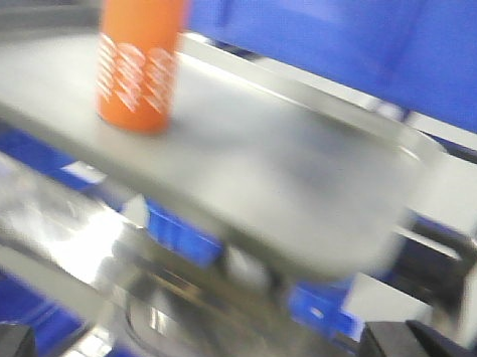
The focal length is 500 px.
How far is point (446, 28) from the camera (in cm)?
47.8
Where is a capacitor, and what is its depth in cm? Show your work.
Position in the image: (140, 61)
Endpoints: (99, 62), (175, 67)
Apparent span = √((175 − 99)² + (67 − 62)²) = 76 px
Physical span ≈ 4.5 cm
Depth = focal length × physical span / apparent span = 500 × 4.5 / 76 = 29.6 cm
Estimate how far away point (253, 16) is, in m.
0.553
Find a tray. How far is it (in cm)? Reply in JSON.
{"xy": [300, 170], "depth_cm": 33.3}
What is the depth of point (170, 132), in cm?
33.0
